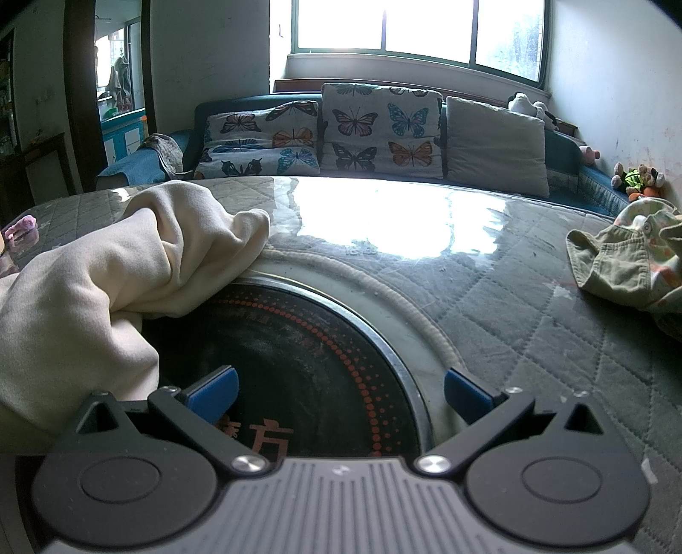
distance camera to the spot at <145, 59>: 1274 millimeters
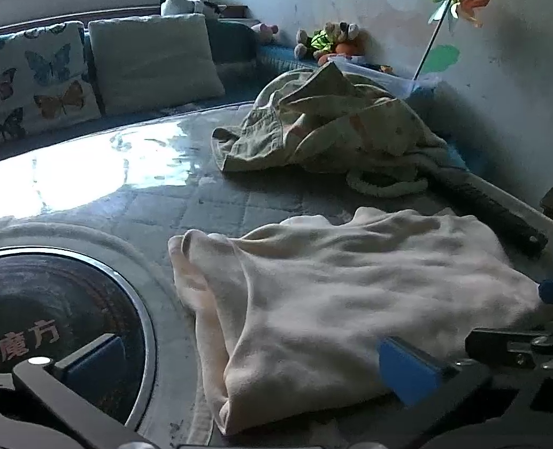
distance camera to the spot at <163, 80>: 1713 millimeters
